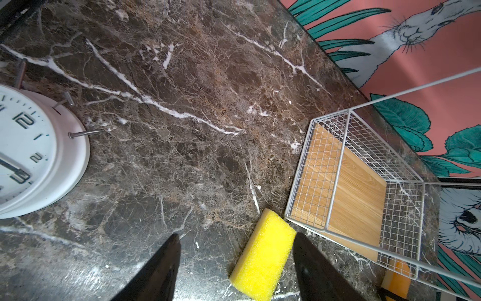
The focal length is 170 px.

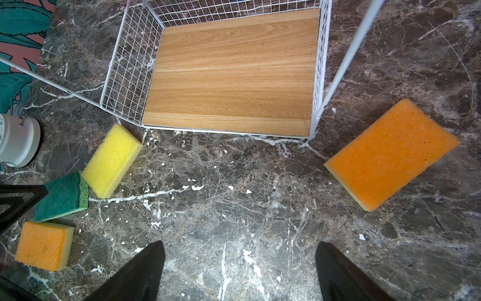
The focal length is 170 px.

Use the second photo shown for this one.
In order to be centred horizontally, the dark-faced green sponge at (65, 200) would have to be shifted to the right.
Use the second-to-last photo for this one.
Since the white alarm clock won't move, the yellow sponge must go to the left in the image to meet it.
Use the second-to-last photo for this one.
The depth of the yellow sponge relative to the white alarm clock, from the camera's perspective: farther.
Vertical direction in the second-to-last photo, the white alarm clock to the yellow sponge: down.
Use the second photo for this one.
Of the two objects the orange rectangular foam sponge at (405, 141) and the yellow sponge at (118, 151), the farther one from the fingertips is the yellow sponge.
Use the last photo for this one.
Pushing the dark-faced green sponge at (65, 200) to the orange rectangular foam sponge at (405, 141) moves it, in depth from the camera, closer
